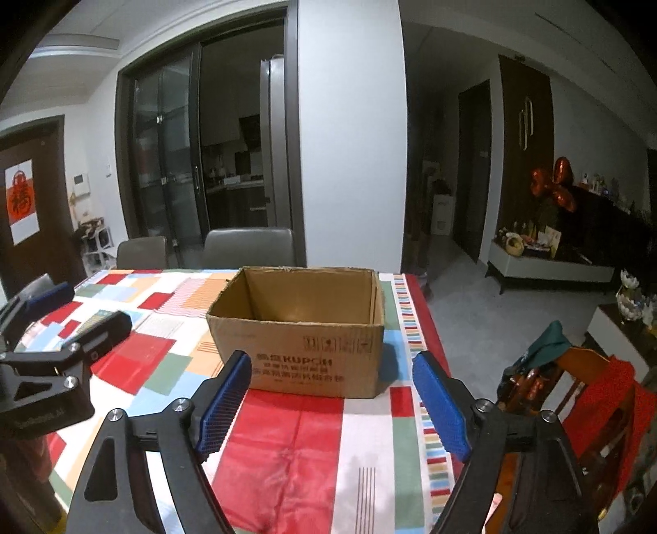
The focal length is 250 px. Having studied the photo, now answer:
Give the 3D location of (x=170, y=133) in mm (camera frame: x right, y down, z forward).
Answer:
(-1179, -1090, 1324)

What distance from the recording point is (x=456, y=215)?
3114mm

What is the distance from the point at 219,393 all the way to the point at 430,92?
405.7 centimetres

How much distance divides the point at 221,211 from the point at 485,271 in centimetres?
351.7

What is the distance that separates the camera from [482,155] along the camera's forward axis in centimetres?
220.6

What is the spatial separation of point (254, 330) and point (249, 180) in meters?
3.50

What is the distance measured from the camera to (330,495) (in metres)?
0.22

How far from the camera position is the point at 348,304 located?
44.4 cm

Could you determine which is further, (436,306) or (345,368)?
(436,306)

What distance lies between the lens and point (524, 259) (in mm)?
1755

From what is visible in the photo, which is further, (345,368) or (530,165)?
(530,165)

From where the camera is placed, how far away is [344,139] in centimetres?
122.7

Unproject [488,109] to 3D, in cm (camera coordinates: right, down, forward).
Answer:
(163.8, -182.7, 180.7)

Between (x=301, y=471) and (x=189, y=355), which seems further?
(x=189, y=355)

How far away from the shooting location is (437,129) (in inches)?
117.76

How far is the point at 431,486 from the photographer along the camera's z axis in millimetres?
219

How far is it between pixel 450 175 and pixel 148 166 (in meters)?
3.67
